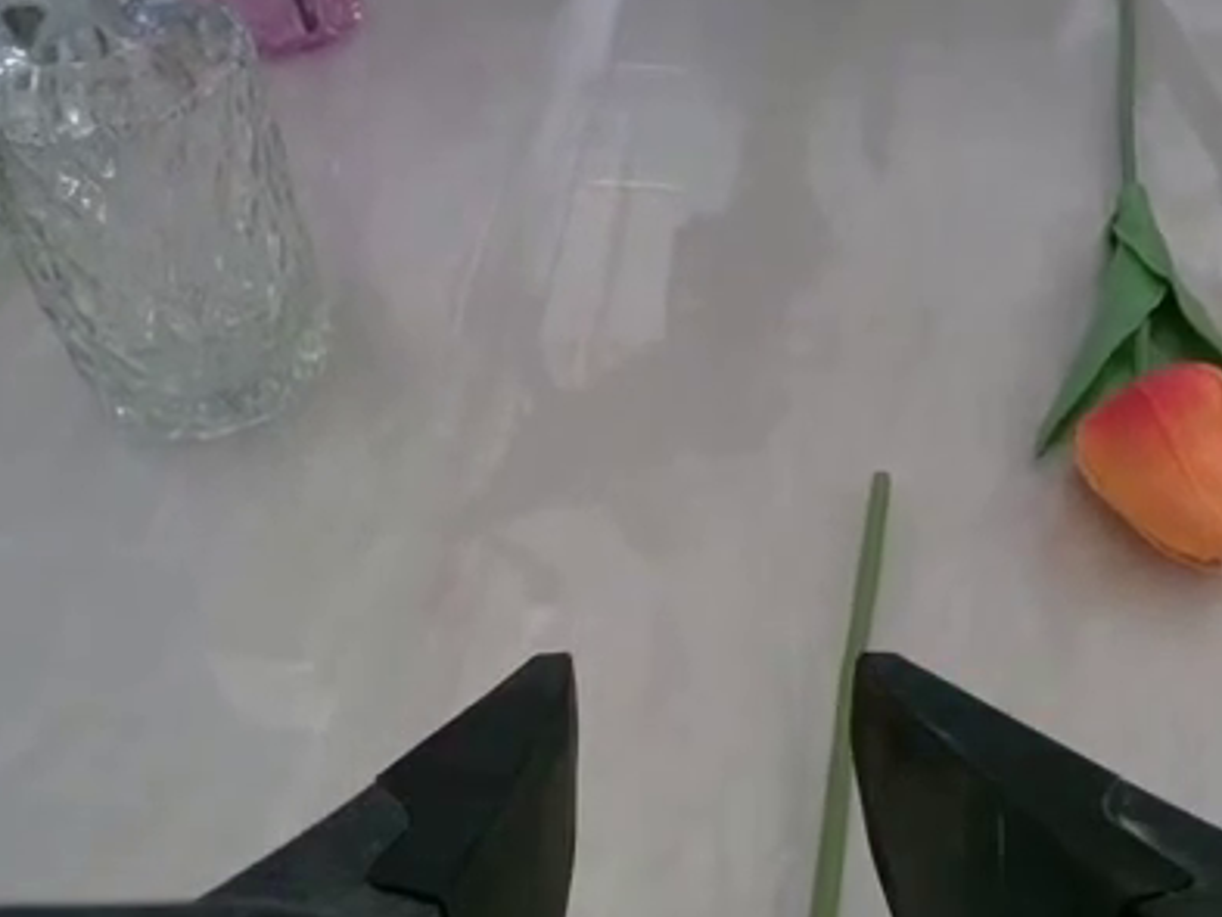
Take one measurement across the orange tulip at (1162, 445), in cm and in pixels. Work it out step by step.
Real span: about 4.2 cm
Edges: (1146, 374), (1190, 565)
Span in the image = sqrt((1190 - 1146)^2 + (565 - 374)^2) = 196 px
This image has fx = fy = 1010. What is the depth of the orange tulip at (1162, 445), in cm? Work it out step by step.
Distance = focal length * real span / span in the image = 1010 * 4.2 / 196 = 21.6 cm
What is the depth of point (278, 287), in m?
0.233
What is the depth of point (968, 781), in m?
0.077
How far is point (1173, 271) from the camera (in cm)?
26.7
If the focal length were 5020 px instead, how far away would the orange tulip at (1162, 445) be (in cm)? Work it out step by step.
Distance = focal length * real span / span in the image = 5020 * 4.2 / 196 = 107.6 cm
